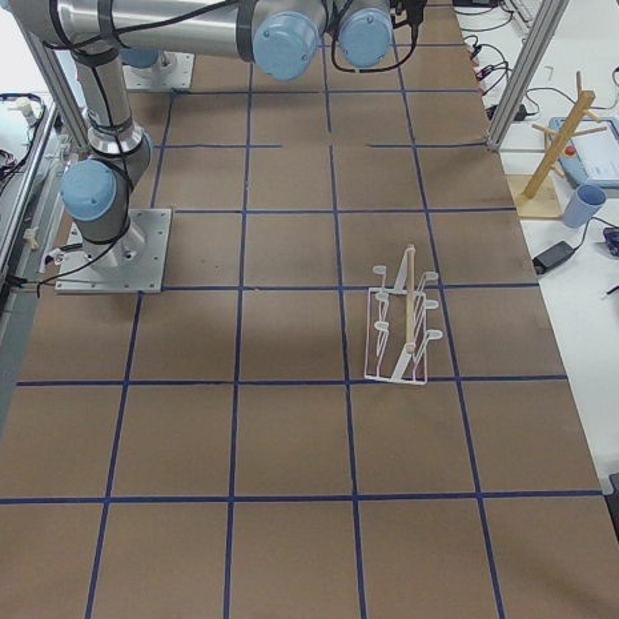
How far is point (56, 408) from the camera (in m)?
1.035
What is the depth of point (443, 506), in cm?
93.5
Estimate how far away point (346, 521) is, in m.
0.924
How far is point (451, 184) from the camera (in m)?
1.344
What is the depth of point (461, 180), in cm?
135.3
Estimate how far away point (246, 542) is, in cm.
90.9
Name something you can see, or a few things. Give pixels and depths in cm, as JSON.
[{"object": "wooden mug tree stand", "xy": [539, 192], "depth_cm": 139.9}, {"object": "white wire cup rack", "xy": [397, 322], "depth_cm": 112.4}, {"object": "black power adapter", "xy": [562, 250], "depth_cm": 130.3}]
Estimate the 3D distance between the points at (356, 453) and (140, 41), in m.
0.800
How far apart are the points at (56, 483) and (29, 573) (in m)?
0.154
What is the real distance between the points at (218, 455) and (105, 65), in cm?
76.8
